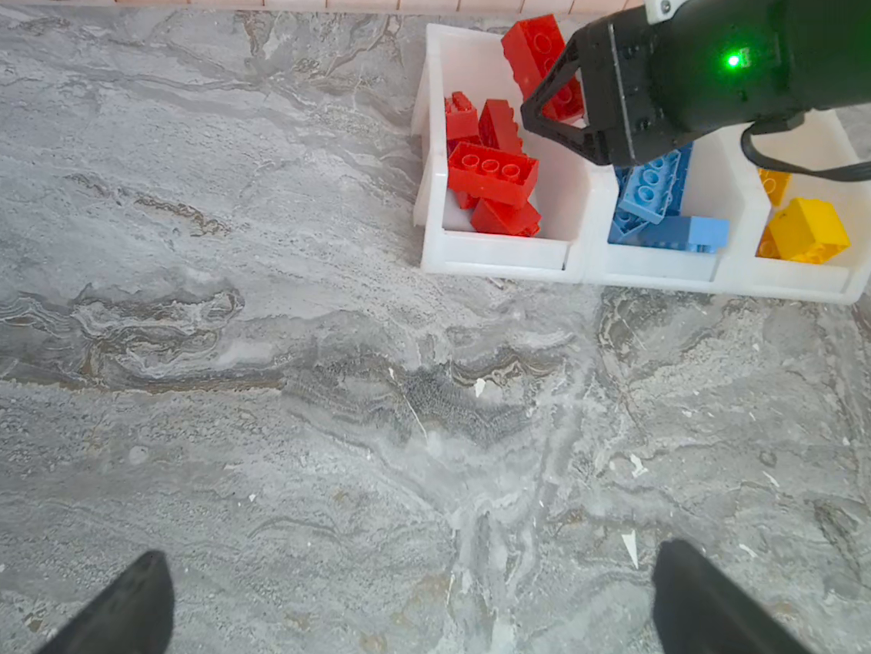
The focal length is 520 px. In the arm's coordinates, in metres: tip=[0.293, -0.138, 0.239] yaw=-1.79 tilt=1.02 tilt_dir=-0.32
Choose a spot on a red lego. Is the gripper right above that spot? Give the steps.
Red lego: pixel (487, 172)
Where the gripper would land: (341, 607)
Offset right in the picture ≈ 0.088 m
Offset up in the picture ≈ 0.255 m
Picture right, in the arm's axes = (cos(yaw), sin(yaw)) = (cos(-1.79), sin(-1.79)) = (-0.217, -0.976)
Picture up, in the arm's axes = (-sin(yaw), cos(yaw)) = (0.976, -0.217)
Move = offset right · picture right + offset up · picture up = 0.088 · (-0.217, -0.976) + 0.255 · (0.976, -0.217) = (0.230, -0.141) m
Target = tip + move = (0.293, -0.138) + (0.230, -0.141) = (0.523, -0.279) m
Distance to move = √(0.230² + (-0.141)²) = 0.270 m
Lined up (within 0.02 m)? 0.270 ≥ 0.02, so no
